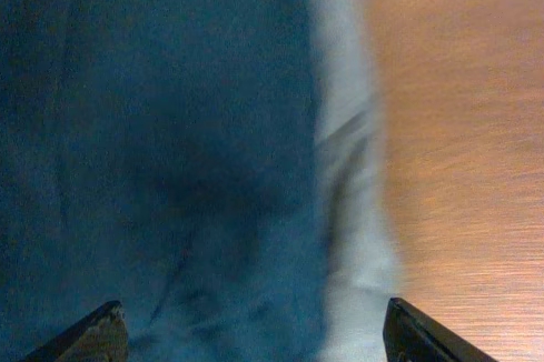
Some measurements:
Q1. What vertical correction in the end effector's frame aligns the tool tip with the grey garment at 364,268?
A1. 47mm down

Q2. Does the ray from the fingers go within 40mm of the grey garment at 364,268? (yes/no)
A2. no

